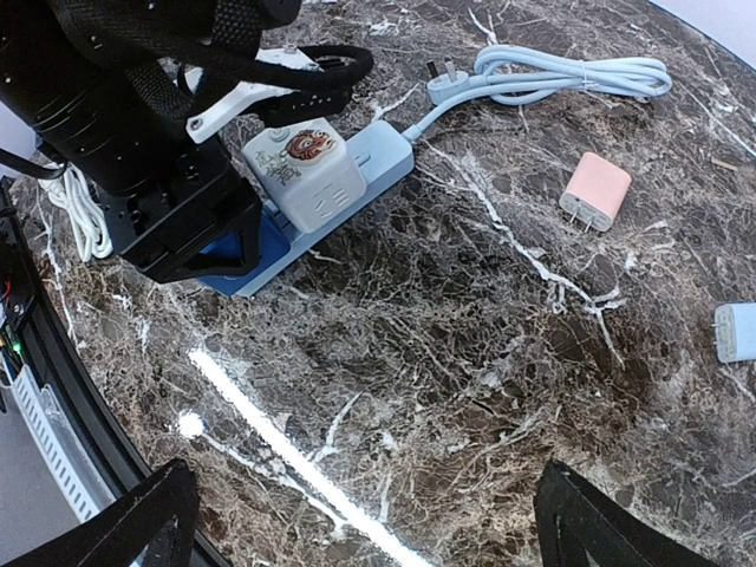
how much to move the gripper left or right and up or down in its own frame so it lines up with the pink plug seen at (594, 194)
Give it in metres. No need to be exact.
0.16 m to the right; 0.04 m up

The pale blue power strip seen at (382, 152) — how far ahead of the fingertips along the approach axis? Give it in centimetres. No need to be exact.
24 cm

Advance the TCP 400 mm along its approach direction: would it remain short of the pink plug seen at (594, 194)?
Nope

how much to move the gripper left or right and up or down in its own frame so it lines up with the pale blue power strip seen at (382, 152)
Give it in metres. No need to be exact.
0.01 m to the right; 0.05 m up

